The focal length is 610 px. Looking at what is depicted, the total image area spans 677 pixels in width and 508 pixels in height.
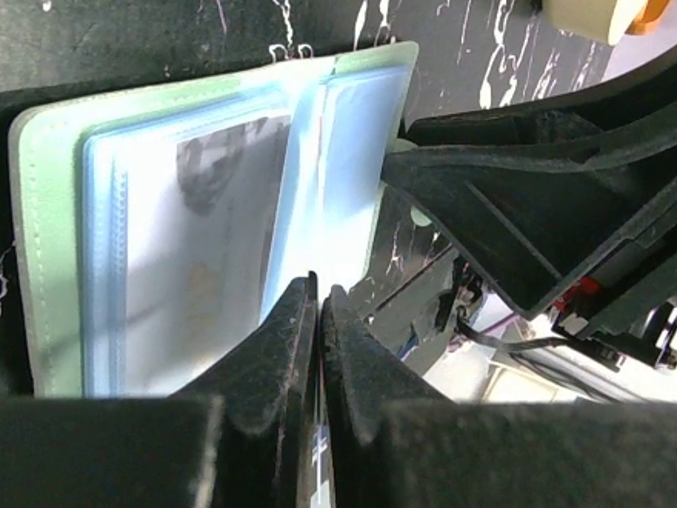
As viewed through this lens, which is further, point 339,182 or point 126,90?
point 339,182

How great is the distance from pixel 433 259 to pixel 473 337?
0.560ft

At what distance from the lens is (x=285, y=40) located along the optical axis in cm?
16.1

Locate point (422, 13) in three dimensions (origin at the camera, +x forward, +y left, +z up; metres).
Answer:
(0.221, -0.031, 0.090)

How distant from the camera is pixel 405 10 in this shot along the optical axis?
209 millimetres

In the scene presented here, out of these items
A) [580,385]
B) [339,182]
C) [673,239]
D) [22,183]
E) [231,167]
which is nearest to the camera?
[22,183]

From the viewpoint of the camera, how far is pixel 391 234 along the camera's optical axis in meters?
0.295

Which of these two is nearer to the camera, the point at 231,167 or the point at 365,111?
the point at 231,167

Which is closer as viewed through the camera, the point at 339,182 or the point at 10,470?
the point at 10,470

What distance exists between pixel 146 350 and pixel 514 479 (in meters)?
0.131

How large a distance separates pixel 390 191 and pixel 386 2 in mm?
91

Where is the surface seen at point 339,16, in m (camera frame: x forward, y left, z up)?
(0.177, 0.000, 0.071)

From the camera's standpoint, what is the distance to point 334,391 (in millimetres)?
86

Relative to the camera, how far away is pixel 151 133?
0.399 feet

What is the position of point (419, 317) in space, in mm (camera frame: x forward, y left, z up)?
(415, -55, -43)

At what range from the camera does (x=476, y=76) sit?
0.989 feet

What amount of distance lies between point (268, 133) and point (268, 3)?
3.2 centimetres

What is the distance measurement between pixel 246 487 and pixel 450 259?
37.6 centimetres

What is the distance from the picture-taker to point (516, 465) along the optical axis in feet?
0.108

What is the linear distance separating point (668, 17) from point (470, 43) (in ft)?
1.553

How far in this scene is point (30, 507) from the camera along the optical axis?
31 mm

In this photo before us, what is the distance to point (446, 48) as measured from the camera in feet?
0.837

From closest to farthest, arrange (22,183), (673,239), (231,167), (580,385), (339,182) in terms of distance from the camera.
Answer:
(22,183) → (231,167) → (673,239) → (339,182) → (580,385)
